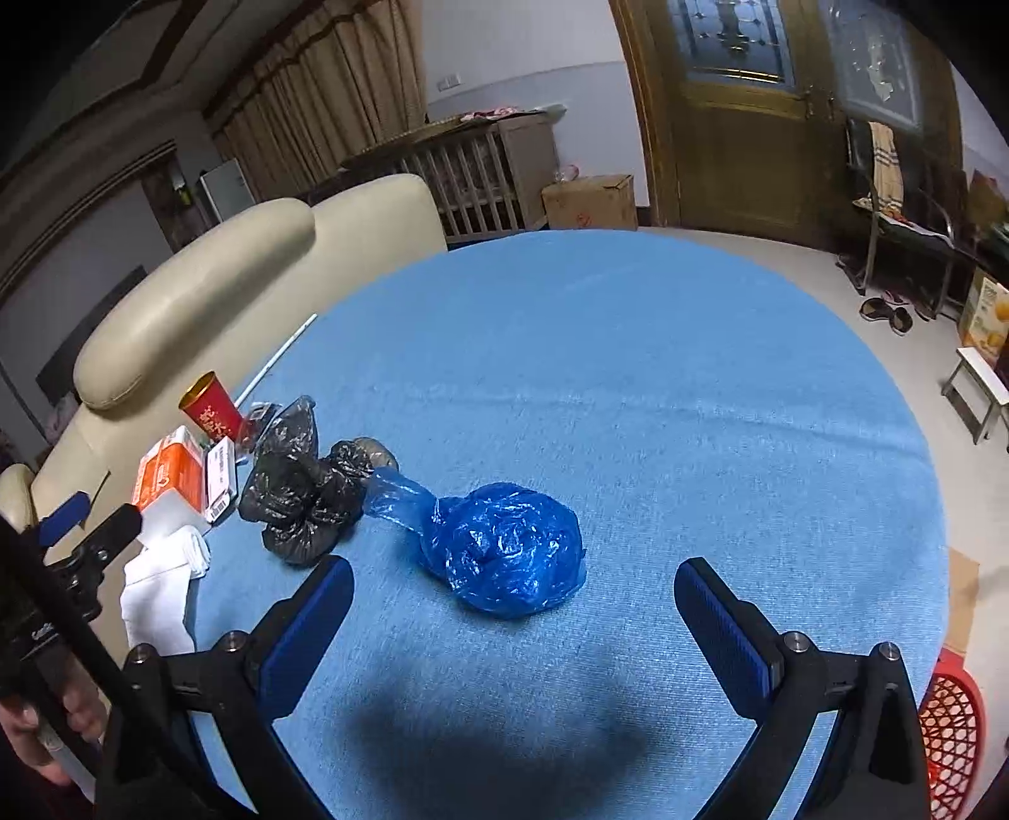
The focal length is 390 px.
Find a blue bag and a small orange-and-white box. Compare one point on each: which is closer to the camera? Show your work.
Blue bag: at (506, 545), depth ≈ 16.9 cm
Small orange-and-white box: at (176, 465), depth ≈ 29.0 cm
Compare the depths: 16.9 < 29.0
Closer: blue bag
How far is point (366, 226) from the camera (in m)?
0.662
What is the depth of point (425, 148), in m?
1.544
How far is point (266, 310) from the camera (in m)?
0.536
